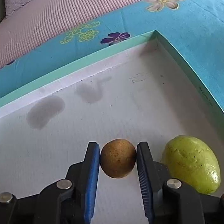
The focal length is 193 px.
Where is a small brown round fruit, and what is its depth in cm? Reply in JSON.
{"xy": [118, 158], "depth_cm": 11.6}
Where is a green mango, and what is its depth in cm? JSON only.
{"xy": [192, 164], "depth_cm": 12.1}
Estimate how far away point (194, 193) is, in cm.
6.8
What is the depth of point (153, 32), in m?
0.234
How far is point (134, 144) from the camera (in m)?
0.183
